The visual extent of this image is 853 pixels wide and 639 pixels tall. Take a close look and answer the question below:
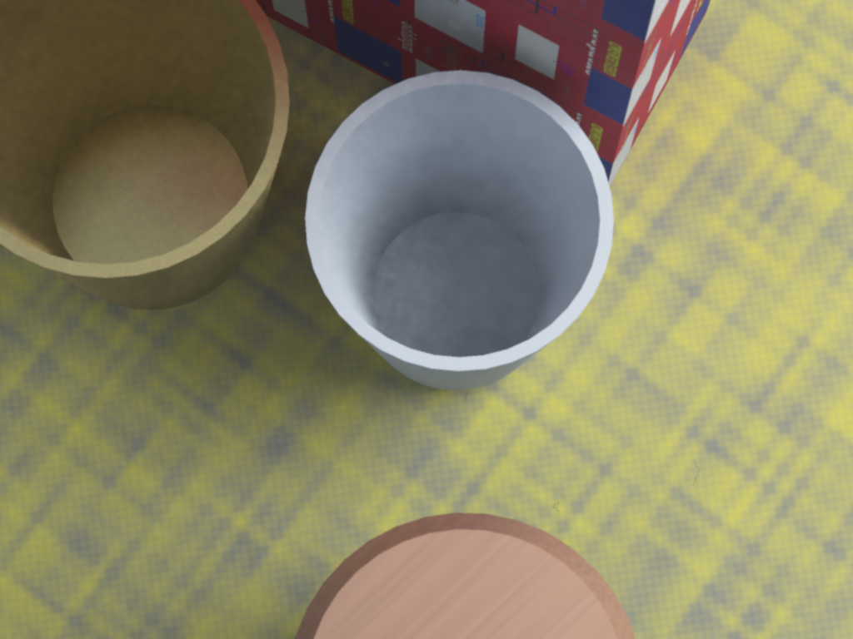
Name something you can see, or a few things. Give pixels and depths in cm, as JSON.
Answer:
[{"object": "cup", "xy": [138, 141], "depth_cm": 71.6}]

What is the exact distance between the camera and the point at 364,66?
72.1 centimetres

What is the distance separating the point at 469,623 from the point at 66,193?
186 millimetres

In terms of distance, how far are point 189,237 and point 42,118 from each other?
1.92 inches

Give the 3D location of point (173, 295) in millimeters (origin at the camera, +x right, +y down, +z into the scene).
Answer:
(-61, -6, 682)

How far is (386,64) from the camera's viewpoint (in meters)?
0.708

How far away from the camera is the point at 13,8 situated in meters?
0.640

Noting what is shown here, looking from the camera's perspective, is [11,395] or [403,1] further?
[11,395]

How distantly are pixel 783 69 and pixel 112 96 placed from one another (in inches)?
6.69

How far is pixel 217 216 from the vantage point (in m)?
0.712

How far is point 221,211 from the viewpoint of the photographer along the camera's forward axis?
0.713 m

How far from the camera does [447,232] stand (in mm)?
711

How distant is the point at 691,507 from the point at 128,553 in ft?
0.457

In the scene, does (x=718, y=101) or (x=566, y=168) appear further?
(x=718, y=101)

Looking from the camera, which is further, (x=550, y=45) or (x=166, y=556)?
(x=166, y=556)

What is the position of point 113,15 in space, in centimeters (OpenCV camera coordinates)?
(-7.3, -7.1, 66.5)

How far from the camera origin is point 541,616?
0.587 meters

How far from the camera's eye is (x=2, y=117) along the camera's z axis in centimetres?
66.5
